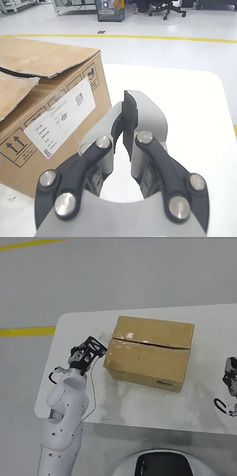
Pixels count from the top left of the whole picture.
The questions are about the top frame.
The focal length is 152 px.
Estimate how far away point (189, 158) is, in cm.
28.2
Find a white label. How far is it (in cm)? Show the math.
Location: (60, 119)
Opposite edges: (35, 145), (93, 95)
Size in the image = √((93 - 35)² + (145 - 95)²) = 77 px
Real size ≈ 12.0 cm
Depth = focal length · real size / size in the image = 152 · 12.0 / 77 = 23.7 cm
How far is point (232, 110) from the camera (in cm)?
111.5
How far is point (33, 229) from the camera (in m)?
0.224
